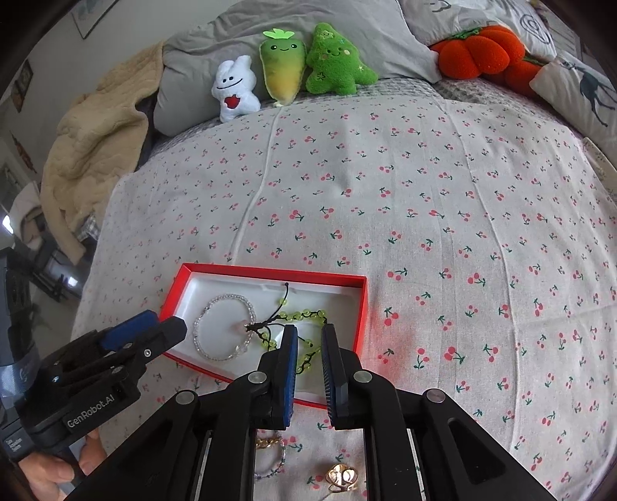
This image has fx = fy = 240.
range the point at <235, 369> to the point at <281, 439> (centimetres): 7
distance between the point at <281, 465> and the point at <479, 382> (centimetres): 18
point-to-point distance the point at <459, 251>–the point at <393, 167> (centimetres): 14
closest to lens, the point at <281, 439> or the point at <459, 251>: point at <281, 439>
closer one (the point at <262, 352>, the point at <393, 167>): point at <262, 352>
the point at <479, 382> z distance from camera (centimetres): 14
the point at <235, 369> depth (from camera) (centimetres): 17
